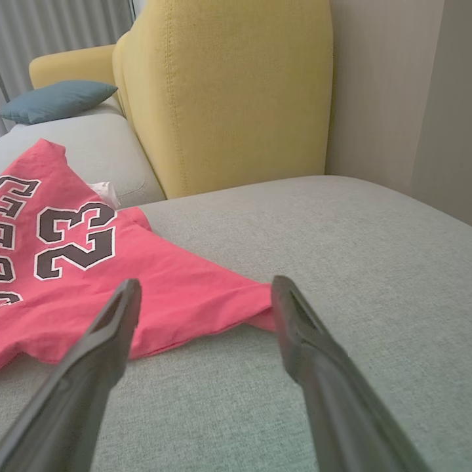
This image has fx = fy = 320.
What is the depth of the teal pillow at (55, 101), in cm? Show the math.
Real span ≈ 57.6 cm
Edge pixels: (3, 117), (112, 85)
Span in the image = √((112 - 3)² + (117 - 85)²) = 114 px
Distance = focal length · real span / span in the image = 320 · 57.6 / 114 = 161.7 cm
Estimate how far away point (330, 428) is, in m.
0.067
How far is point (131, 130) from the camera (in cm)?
121.2
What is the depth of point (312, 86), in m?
0.535
